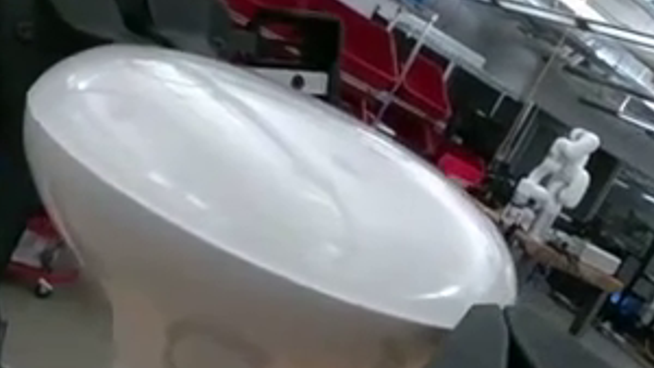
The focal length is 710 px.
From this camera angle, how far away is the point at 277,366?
0.109 meters

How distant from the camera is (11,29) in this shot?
8.37 inches

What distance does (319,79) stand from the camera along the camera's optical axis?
291 mm

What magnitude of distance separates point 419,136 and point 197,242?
3824mm

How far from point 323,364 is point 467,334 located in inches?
1.07

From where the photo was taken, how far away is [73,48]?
0.700ft

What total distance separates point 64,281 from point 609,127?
13.360 feet

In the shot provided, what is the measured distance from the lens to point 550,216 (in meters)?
3.333

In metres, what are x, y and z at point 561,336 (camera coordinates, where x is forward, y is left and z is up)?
(0.086, -0.030, -0.020)

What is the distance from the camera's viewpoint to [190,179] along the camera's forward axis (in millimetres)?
105

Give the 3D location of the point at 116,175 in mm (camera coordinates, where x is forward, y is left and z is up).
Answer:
(102, 28, 1)

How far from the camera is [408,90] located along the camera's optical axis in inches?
144.08

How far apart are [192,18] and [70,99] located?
122 mm

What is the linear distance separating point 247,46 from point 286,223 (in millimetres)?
175

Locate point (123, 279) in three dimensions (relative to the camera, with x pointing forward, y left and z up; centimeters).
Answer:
(10.8, 2.9, -1.4)

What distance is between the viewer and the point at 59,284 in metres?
2.774

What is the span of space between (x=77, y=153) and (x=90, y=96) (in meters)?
0.012

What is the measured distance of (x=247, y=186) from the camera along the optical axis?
108 millimetres
